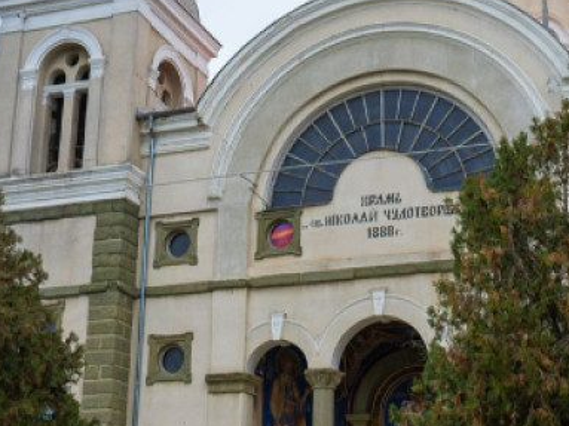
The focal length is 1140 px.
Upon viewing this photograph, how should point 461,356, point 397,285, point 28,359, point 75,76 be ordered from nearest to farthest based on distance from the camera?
point 461,356 → point 28,359 → point 397,285 → point 75,76

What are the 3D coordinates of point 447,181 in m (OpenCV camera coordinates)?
(2.99, -0.57, 20.72)

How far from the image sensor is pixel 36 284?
627 inches

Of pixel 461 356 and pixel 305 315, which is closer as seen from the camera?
pixel 461 356

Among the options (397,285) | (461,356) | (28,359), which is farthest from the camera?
(397,285)

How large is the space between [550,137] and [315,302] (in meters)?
8.72

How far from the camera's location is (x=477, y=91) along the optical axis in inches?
823

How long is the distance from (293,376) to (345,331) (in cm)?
308

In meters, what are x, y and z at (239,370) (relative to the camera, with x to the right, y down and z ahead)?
(-0.81, 2.88, 20.81)

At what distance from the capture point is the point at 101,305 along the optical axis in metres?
21.8

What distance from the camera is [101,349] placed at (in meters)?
21.4

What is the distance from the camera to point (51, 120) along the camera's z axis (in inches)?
982

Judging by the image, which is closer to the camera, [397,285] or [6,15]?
[397,285]

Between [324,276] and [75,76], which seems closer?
[324,276]

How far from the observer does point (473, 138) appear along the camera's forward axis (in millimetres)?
20941

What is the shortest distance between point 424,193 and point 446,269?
164 cm

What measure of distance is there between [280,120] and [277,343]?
14.6ft

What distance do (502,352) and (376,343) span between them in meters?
11.8

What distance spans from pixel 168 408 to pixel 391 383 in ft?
15.9

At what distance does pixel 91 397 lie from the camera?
21215 mm

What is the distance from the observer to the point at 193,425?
2085 centimetres

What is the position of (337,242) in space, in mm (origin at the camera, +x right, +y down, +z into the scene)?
(993, 551, 21053)

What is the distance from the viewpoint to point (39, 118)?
2456 cm
